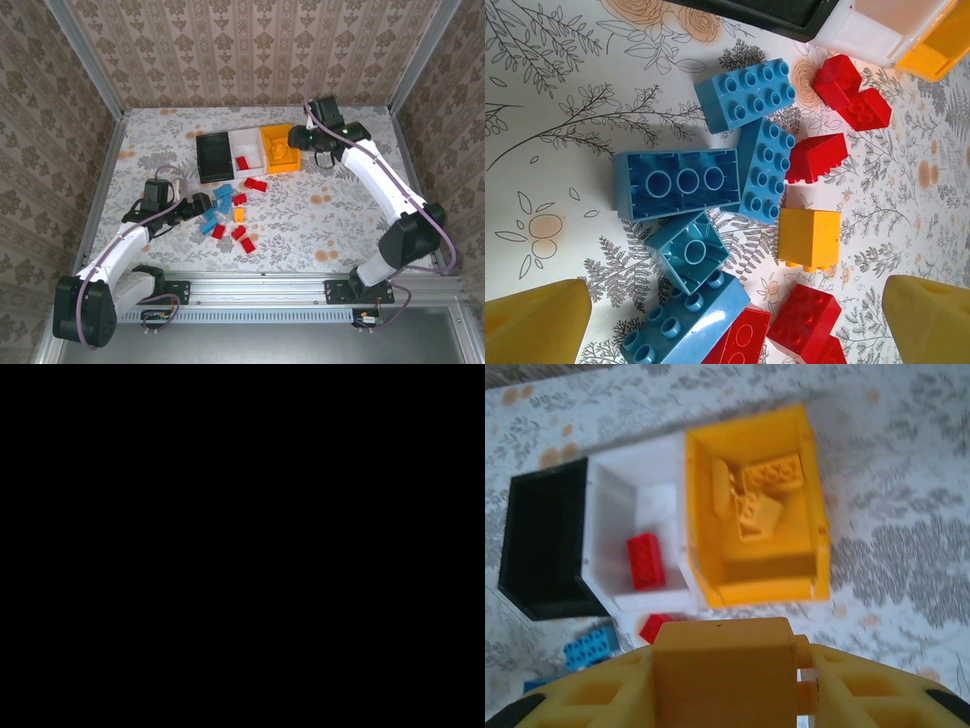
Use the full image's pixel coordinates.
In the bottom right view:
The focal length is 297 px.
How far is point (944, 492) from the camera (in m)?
0.29
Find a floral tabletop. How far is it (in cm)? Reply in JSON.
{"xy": [894, 455], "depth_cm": 31.3}
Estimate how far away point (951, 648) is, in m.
0.27
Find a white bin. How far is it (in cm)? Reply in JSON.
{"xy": [610, 509], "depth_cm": 34.7}
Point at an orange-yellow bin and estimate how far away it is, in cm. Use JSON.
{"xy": [769, 567], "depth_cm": 32.6}
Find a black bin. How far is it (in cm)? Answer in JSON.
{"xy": [541, 547], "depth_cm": 39.1}
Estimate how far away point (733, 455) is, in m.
0.33
